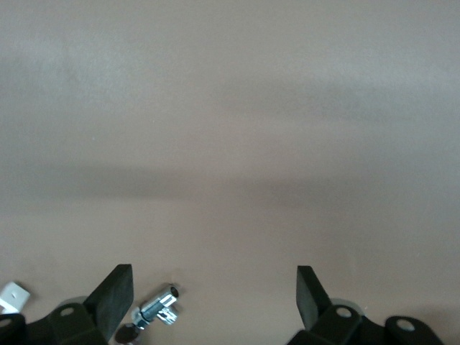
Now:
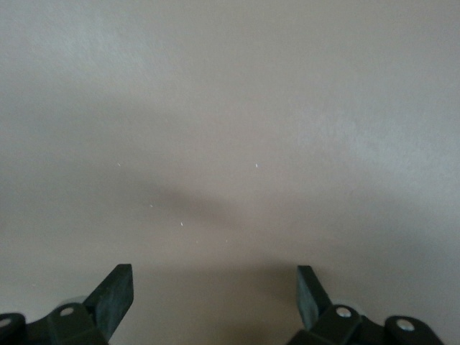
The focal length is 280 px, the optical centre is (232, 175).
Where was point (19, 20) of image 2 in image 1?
[218, 213]
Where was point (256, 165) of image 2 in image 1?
[417, 255]
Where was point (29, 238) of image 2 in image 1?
out of view
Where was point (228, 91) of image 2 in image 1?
[390, 213]
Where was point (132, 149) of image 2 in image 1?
[321, 272]
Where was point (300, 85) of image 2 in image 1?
[445, 192]
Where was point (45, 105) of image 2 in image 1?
[249, 264]
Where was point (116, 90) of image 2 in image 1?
[302, 238]
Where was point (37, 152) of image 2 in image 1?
[248, 296]
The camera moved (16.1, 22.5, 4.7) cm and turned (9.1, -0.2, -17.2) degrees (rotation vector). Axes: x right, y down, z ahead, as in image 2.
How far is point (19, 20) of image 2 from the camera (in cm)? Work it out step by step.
Same point in image 1: (218, 213)
Lens distortion: small
Corrected for the turn = (218, 213) rotated by (-9.1, 0.2, 17.2) degrees = (201, 253)
Disparity in y = 253 - 20 = 233 px
Pixels from centre = 253 - 175 = 78 px
Depth = (focal length × move down - pixels from centre × move ahead) / disparity = (280 × 22.5 - 78 × 4.7) / 233 = (6300 - 366.6) / 233 = 5933.4 / 233 = 25.5 cm
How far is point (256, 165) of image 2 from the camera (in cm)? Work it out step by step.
Same point in image 1: (417, 255)
Lens distortion: small
Corrected for the turn = (417, 255) rotated by (-9.1, 0.2, 17.2) degrees = (391, 363)
Disparity in y = 363 - 165 = 198 px
Pixels from centre = 363 - 175 = 188 px
Depth = (focal length × move down - pixels from centre × move ahead) / disparity = (280 × 22.5 - 188 × 4.7) / 198 = (6300 - 883.6) / 198 = 5416.4 / 198 = 27.4 cm
